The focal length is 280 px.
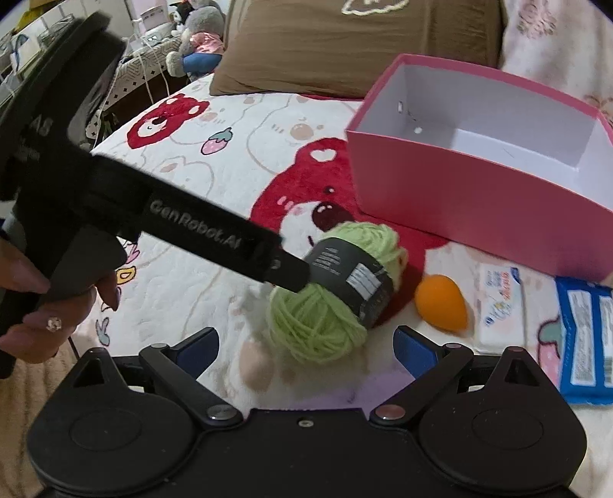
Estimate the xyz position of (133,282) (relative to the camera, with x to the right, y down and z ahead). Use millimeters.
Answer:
(-209, 21, 302)

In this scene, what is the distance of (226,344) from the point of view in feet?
0.80

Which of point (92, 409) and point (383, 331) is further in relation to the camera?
point (383, 331)

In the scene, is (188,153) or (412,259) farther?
(188,153)

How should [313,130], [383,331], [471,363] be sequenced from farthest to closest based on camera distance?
[313,130], [383,331], [471,363]

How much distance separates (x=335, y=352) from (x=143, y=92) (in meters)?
1.32

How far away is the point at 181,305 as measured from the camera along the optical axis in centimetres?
27.5

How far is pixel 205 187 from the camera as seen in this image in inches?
15.28

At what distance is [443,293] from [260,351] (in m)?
0.16

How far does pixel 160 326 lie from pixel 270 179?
0.749 feet

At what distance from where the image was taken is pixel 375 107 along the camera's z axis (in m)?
0.25

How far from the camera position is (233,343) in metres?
0.24

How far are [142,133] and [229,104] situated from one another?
0.761 ft

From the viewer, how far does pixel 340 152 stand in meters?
0.36

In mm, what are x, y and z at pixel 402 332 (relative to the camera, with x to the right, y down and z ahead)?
(44, 30, 123)

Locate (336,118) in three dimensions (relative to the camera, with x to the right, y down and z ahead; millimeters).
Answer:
(48, -231, 403)

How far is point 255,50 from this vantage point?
1.568 feet

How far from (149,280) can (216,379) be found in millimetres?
154

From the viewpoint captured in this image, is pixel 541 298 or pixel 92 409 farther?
pixel 541 298

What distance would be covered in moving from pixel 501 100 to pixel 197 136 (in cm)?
52.1

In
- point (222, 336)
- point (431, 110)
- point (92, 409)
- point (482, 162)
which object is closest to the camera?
point (92, 409)

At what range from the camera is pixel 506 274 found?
206mm

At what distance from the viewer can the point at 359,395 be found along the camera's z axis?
0.652 ft
